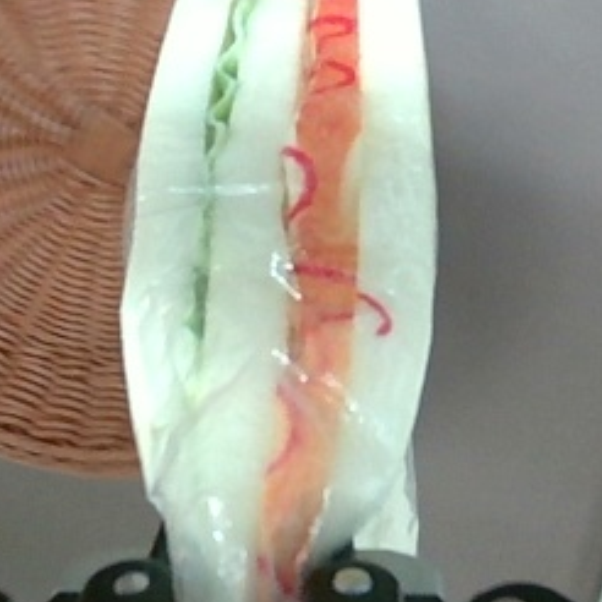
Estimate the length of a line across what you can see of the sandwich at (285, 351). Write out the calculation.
Actual size ≈ 4.5 cm
Edge pixels: (123, 342), (426, 359)
Size in pixels = sqrt((426 - 123)^2 + (359 - 342)^2) = 303 px
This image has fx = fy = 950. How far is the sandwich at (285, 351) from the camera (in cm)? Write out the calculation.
Depth = focal length * actual size / size in pixels = 950 * 4.5 / 303 = 14.1 cm
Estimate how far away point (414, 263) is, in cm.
14.4
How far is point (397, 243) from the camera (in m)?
0.14
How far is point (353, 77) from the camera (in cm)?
16.5
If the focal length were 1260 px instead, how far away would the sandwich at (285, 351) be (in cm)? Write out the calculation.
Depth = focal length * actual size / size in pixels = 1260 * 4.5 / 303 = 18.7 cm
